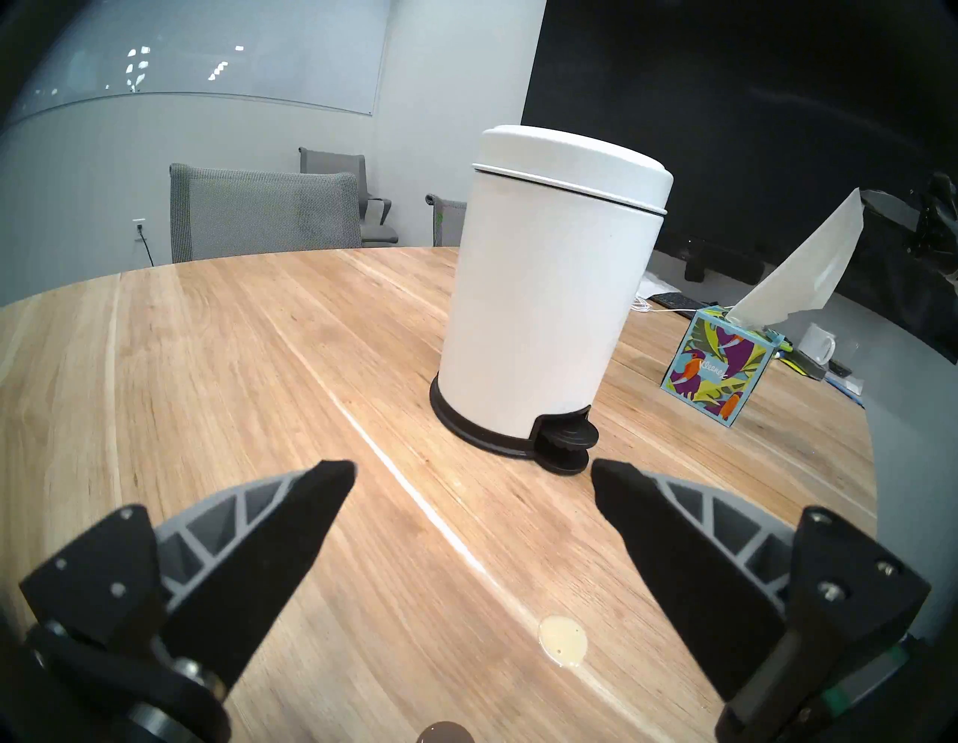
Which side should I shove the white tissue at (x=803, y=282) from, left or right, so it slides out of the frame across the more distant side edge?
right
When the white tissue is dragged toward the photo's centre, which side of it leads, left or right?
left
